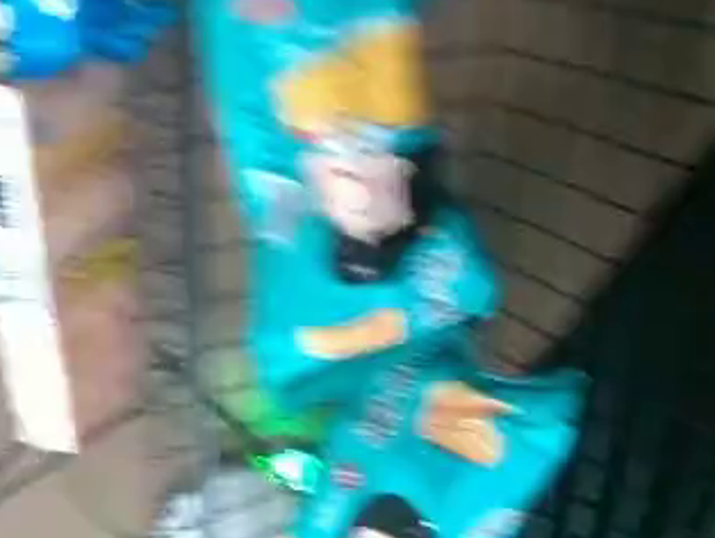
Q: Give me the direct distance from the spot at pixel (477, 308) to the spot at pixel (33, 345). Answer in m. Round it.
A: 0.22 metres
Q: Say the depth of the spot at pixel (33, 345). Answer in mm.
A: 342 millimetres
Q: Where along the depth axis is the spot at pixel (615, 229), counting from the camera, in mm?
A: 869 millimetres
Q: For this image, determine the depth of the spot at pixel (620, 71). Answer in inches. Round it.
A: 31 inches
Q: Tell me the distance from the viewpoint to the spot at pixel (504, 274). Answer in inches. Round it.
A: 32 inches
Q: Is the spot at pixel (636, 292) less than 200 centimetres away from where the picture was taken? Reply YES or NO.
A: YES
